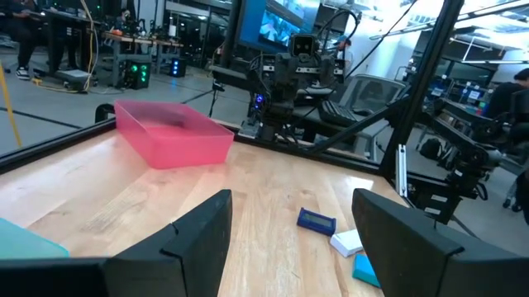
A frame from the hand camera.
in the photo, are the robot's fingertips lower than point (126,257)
nope
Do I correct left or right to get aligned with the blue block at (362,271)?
right
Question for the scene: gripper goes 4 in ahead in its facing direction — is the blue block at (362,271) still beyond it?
yep
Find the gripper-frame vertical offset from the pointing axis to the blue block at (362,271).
down by 8.4 in
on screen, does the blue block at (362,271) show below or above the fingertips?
below
